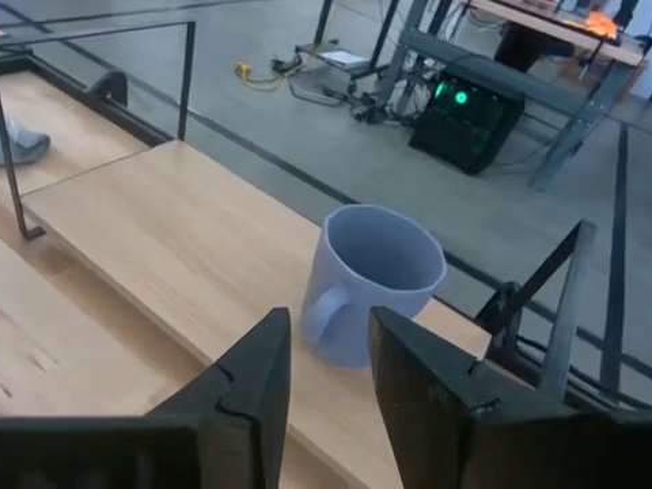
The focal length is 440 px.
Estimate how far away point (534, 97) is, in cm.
249.5
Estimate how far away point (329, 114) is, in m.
2.87
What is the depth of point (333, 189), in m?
2.21
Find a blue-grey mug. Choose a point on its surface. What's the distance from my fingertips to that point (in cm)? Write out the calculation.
Where the fingertips would meet: at (331, 322), depth ≈ 10.9 cm
Blue-grey mug: at (381, 258), depth ≈ 34.4 cm
Ahead = object depth − fingertip depth = 34.4 − 10.9 = 23.5 cm
Right of the fingertips ≈ 6.2 cm
Down from the fingertips ≈ -0.9 cm
Total distance = √(ahead² + right² + down²) = √(23.5² + 6.2² + (-0.9)²) = 24.3 cm
